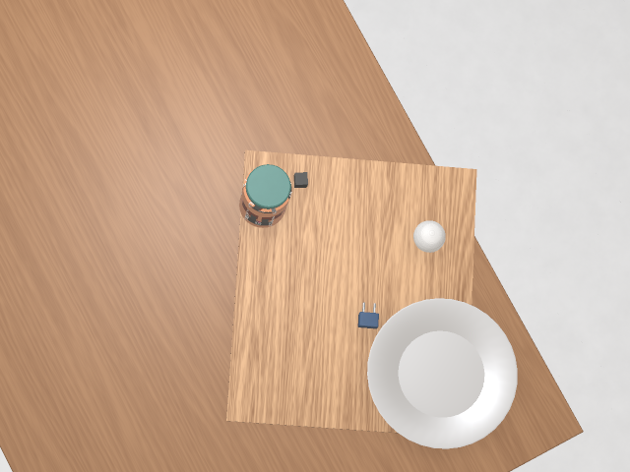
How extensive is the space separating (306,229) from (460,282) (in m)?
0.289

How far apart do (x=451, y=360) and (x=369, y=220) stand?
11.33 inches

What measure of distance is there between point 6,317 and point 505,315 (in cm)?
87.6

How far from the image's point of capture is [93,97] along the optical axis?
334.3 centimetres

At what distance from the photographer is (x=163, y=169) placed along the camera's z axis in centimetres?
332.6

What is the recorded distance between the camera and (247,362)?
3.261m

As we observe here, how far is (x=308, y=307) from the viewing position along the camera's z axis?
3294 millimetres

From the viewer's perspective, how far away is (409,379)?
3279 mm

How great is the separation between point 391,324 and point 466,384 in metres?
0.169

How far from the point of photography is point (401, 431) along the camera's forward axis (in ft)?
10.647

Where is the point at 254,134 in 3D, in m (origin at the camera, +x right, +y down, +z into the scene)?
(-0.108, -0.182, 3.358)

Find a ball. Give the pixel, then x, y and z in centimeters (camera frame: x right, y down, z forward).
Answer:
[429,236], at (20.1, 0.1, 328.7)

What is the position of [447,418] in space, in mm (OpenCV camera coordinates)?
(231, 318, 3270)

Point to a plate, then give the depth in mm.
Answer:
[442,373], 3287 mm

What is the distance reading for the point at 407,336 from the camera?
3292mm

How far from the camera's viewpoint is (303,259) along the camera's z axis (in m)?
3.313
